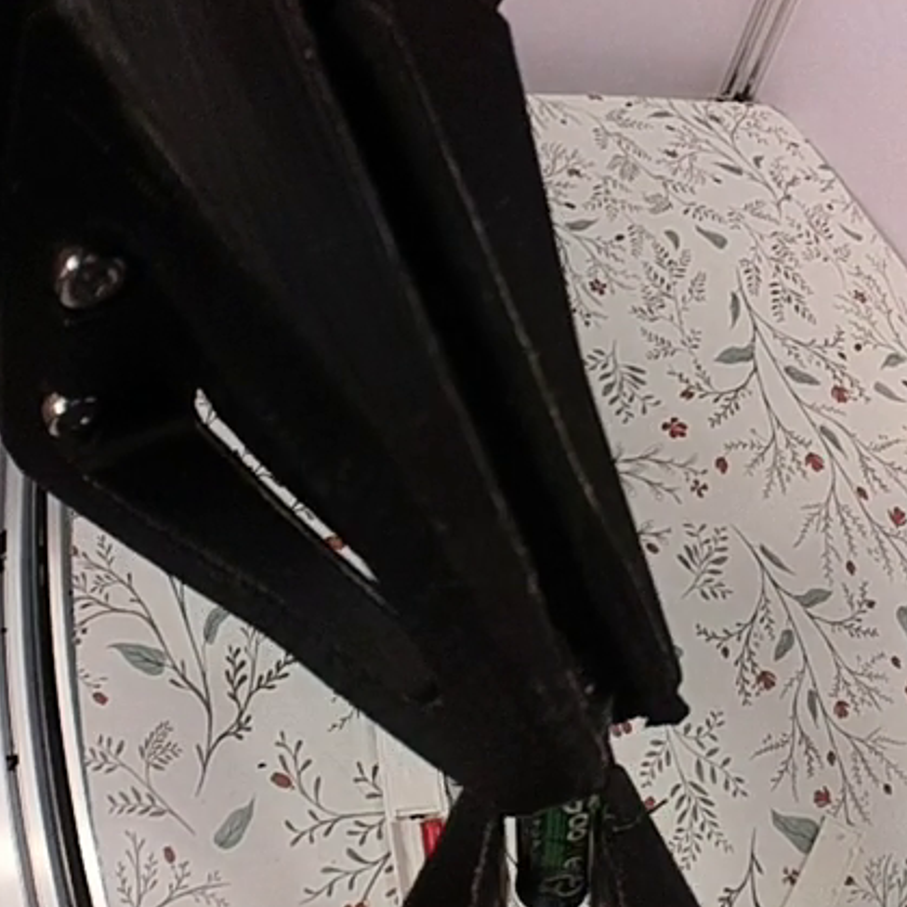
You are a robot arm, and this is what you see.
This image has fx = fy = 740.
Calculate the tool-frame translation, excluding approach, that aligns the gripper with the plain white cover strip at pixel (823, 875). Report lengths in cm. Return JSON. Count left and up as positive.
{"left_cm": -15.7, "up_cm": -28.0}
distance from fingertips to the green battery? Report lengths in cm. Return JSON.
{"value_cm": 1.7}
How far must the jaws travel forward to reach the level of the plain white cover strip at pixel (823, 875)? Report lengths in cm. Return JSON.
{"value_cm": 12.8}
